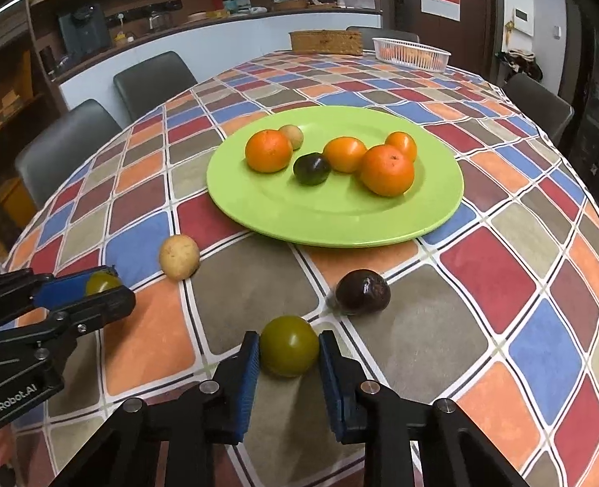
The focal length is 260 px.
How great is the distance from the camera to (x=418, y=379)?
108 mm

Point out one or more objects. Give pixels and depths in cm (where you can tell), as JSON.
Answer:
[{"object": "white basket", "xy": [412, 52]}, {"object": "dark wrinkled fruit", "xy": [363, 292], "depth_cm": 12.2}, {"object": "wicker box", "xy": [325, 42]}, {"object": "green plate", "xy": [327, 222], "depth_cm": 16.1}, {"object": "small tan fruit", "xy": [292, 136], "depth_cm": 22.6}, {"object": "checked cloth", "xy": [538, 273]}]

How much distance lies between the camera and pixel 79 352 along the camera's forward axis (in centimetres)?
12.3

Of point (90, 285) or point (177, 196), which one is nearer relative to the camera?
point (90, 285)

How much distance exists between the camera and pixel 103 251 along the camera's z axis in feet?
0.611

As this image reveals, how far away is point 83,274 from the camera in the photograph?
11.8 centimetres

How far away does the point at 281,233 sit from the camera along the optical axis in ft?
0.493

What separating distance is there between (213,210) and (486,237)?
219 millimetres

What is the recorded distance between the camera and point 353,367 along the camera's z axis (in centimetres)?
8.9

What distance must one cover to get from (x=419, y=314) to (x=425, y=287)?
0.019m

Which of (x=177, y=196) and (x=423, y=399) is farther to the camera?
(x=177, y=196)

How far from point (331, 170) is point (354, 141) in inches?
1.27

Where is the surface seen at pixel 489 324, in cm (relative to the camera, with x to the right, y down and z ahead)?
(11.6, 4.6, 12.1)

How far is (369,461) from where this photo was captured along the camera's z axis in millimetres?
48

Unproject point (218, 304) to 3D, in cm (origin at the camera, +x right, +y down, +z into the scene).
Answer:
(-4.8, 3.6, 14.5)

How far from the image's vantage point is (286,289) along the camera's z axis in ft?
0.487

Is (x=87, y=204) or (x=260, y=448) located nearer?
(x=260, y=448)

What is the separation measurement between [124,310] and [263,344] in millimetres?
82
